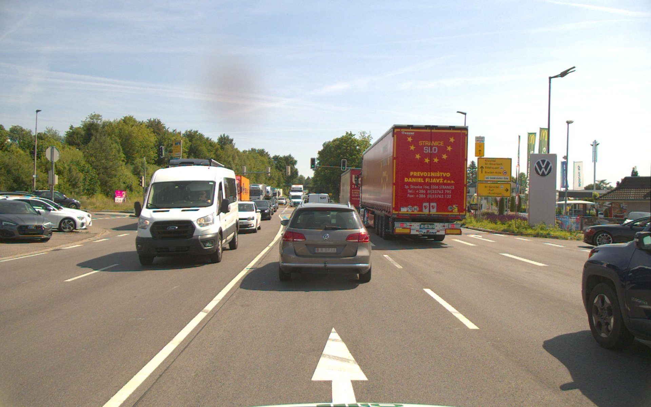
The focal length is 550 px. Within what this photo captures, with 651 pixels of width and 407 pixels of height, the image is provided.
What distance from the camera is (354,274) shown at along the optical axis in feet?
31.2

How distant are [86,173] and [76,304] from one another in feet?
191

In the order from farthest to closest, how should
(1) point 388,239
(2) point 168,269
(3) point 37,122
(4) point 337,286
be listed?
1. (3) point 37,122
2. (1) point 388,239
3. (2) point 168,269
4. (4) point 337,286

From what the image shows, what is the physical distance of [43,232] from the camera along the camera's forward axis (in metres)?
20.3

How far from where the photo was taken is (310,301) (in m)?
8.52

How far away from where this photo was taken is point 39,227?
20.2 m

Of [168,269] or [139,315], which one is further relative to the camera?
[168,269]

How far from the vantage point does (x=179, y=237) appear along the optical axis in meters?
13.5

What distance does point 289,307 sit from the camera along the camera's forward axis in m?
7.87

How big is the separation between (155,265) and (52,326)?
6616mm

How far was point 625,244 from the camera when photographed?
19.3 feet

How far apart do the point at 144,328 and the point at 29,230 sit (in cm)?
1598

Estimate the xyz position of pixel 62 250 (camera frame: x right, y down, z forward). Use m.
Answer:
(-9.31, 1.65, 18.97)

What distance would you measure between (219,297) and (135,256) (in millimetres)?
8378

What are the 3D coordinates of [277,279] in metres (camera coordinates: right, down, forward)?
(-1.02, 1.46, 10.58)

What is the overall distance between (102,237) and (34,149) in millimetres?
45005

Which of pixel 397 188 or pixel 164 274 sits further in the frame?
pixel 397 188

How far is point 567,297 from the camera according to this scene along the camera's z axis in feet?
28.7

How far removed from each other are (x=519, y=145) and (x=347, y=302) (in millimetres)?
56259

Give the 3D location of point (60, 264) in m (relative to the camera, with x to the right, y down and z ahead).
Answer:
(-7.06, 1.59, 14.30)

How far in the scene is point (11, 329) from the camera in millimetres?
6688

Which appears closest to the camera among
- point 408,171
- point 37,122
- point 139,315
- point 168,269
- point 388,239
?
point 139,315
